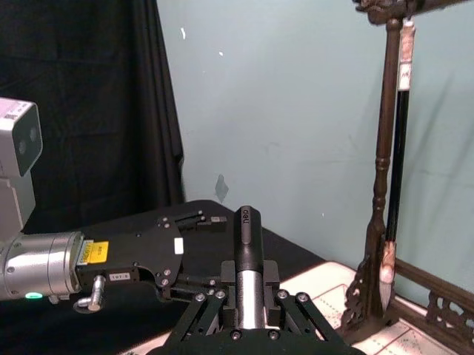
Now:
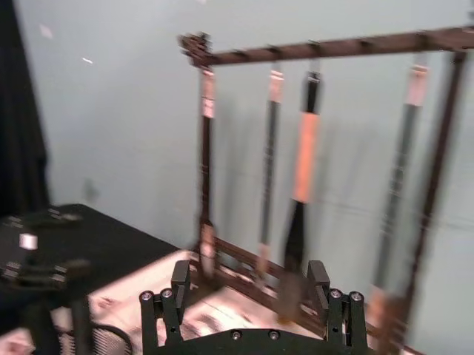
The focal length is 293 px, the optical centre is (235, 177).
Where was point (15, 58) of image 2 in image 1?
[157, 63]
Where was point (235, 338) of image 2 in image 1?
on the gripper
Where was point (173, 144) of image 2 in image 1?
[319, 136]
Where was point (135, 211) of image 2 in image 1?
[268, 211]
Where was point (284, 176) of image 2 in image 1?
out of view
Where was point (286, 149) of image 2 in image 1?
out of view
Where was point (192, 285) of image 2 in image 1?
[359, 316]
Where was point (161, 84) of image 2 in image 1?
[304, 66]
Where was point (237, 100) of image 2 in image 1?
[419, 71]
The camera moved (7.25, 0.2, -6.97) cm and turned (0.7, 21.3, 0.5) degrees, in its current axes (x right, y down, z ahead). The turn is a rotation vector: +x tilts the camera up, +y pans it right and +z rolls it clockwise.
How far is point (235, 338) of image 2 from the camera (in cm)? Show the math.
Match in image 1: it moves with the camera, so can't triangulate
Depth ≈ 10.5 cm
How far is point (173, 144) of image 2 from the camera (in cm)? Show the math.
Match in image 1: (319, 136)
Lens distortion: small
Without the rotation = (319, 136) rotated by (-0.7, -21.3, -0.5) degrees = (207, 141)
Shift in x = 207 - 173 = 34 px
Pixels from centre = 207 - 235 = -28 px
Depth = (focal length × move right - pixels from centre × move ahead) / shift = (293 × 7.25 - (-28) × (-6.97)) / 34 = (2124.25 - 195.16) / 34 = 1929.09 / 34 = 56.7 cm
